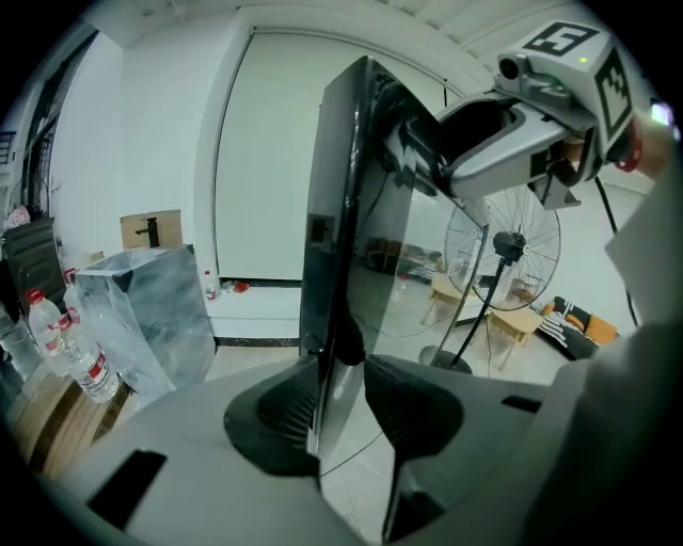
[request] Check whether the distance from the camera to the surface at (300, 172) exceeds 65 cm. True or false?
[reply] True
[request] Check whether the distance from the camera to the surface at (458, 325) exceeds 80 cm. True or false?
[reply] True
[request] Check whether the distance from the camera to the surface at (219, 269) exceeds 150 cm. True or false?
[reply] False
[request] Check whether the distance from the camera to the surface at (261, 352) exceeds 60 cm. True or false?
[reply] True
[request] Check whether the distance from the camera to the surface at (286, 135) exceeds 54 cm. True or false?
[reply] True
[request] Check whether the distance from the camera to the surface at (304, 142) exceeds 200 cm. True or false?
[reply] False
